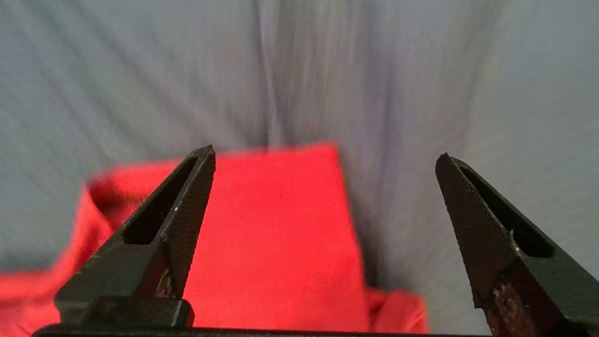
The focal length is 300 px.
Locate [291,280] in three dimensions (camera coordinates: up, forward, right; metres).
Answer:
(-0.059, 0.159, -0.004)

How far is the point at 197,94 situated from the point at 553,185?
0.635ft

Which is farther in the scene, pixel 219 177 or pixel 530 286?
pixel 219 177

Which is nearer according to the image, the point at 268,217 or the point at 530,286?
the point at 530,286

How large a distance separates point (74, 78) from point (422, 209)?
207 millimetres

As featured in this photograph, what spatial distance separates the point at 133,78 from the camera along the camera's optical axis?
16.8 cm

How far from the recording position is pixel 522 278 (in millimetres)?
70

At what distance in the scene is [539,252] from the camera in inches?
3.01

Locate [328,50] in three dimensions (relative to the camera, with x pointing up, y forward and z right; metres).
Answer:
(0.062, 0.158, 0.015)

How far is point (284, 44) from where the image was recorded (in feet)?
0.523

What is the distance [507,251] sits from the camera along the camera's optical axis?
7.6 centimetres

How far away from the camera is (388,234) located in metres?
0.156

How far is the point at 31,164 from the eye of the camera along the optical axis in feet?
0.585

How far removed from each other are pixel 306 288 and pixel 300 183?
0.180ft

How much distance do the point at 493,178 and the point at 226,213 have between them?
14.3 centimetres

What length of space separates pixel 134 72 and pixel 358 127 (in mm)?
127

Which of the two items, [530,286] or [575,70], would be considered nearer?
[530,286]

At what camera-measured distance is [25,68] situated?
0.176 metres

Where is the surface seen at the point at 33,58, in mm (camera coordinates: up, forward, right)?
(64, 175, -155)

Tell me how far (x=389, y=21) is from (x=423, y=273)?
132 millimetres

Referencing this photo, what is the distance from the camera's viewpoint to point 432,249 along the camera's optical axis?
157 millimetres
